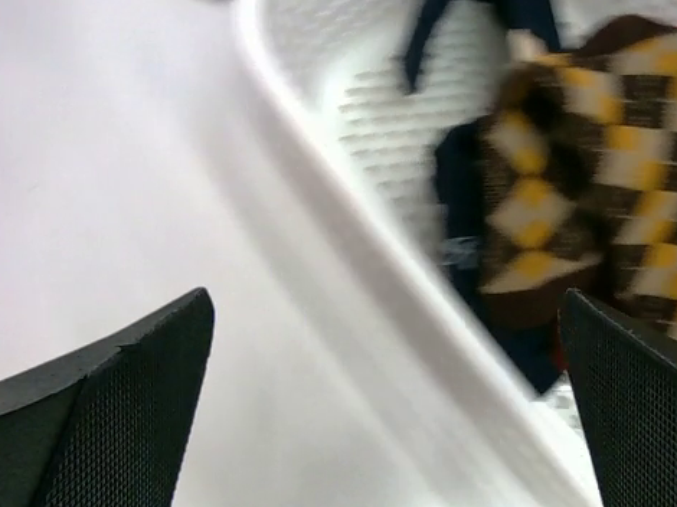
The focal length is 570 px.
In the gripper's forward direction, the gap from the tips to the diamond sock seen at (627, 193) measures 70 mm.
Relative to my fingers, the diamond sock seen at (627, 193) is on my right.
